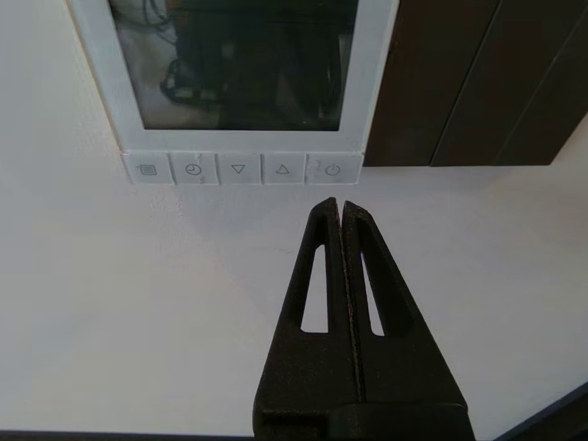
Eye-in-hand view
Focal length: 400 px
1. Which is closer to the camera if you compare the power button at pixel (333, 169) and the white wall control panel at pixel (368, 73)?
the white wall control panel
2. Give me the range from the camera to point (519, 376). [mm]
approximately 371 mm
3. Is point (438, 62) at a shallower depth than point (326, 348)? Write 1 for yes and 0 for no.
0
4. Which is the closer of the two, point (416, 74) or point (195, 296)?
point (416, 74)
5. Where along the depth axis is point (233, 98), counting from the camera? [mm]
approximately 123 mm
